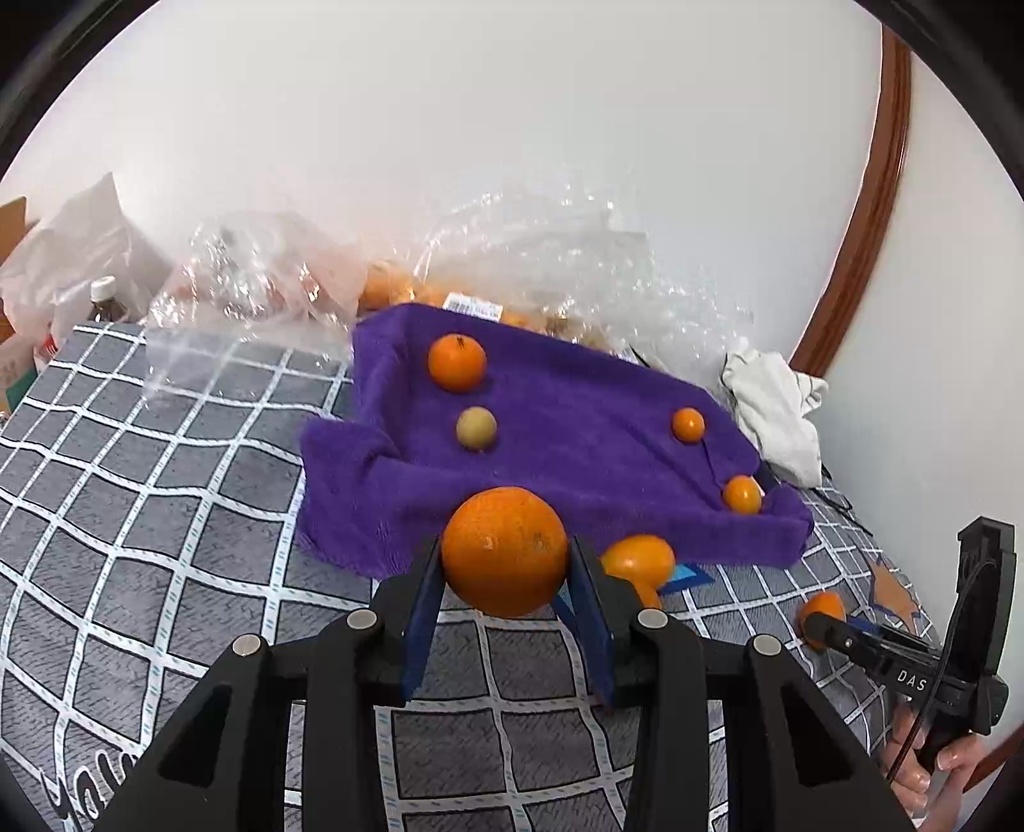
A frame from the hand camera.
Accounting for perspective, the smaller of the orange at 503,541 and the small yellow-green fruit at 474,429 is the small yellow-green fruit.
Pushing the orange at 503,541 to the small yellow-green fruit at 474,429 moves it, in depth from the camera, farther
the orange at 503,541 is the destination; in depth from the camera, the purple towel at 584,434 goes closer
